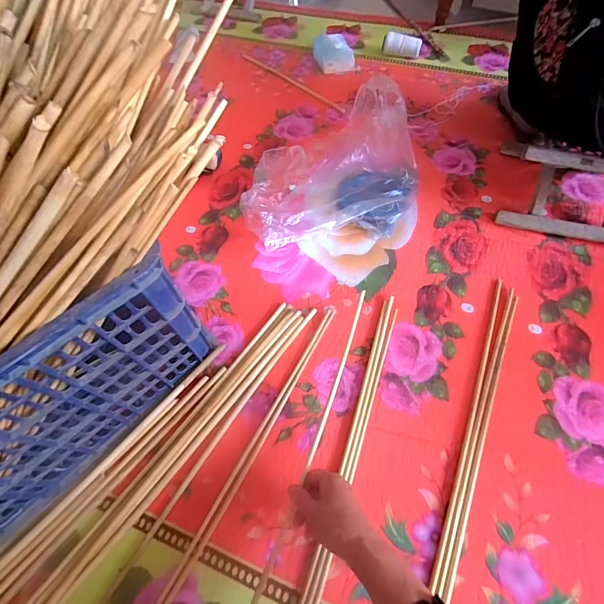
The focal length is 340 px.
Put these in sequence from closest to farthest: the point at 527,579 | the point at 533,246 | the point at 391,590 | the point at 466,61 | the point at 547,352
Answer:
the point at 391,590, the point at 527,579, the point at 547,352, the point at 533,246, the point at 466,61

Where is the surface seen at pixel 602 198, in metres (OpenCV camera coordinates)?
(0.654, -0.226, 0.733)

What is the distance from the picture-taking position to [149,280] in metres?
0.369

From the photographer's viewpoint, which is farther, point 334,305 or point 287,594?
point 334,305

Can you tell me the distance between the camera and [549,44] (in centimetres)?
51.3

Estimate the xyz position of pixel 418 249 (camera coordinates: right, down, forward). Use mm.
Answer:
(237, -108, 688)

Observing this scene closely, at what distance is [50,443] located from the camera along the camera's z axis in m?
0.432

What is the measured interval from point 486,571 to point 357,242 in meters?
0.551

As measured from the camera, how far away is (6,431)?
372mm

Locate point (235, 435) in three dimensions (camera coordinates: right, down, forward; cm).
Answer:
(-10.1, 20.6, 52.9)

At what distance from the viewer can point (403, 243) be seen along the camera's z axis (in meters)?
0.692

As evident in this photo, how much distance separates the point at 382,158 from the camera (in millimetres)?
691

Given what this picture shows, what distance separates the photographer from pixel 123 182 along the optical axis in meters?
0.299

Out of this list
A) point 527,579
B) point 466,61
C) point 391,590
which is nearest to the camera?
point 391,590

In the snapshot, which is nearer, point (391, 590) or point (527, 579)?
point (391, 590)

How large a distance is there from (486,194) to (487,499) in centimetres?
60.5

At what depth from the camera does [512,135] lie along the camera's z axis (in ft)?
2.796

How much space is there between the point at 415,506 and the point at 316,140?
2.645ft

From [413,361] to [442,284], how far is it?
171mm

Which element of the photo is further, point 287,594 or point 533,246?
point 533,246

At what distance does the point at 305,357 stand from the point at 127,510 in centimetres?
33.8

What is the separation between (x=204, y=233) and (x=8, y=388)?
46.2cm

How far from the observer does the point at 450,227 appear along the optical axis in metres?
0.711
